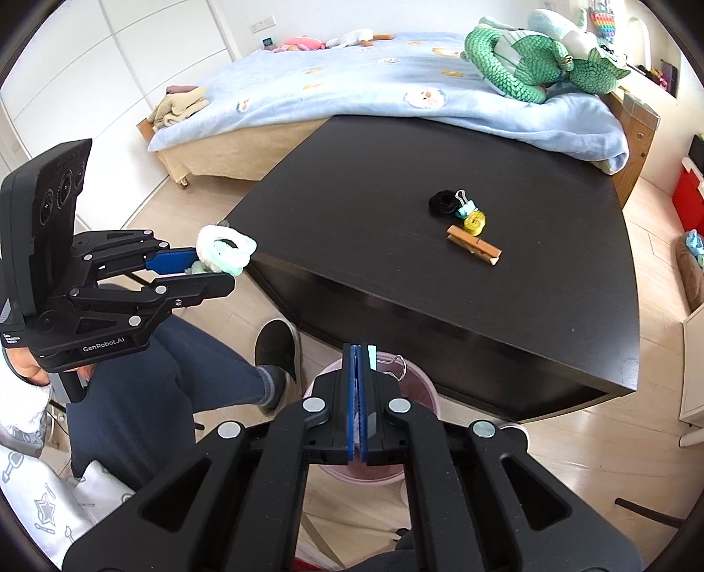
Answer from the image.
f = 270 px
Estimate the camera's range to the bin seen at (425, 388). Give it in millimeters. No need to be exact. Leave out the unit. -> 377
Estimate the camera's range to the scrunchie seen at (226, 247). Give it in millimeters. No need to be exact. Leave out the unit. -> 157
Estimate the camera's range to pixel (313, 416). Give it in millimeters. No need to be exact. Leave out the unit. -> 74
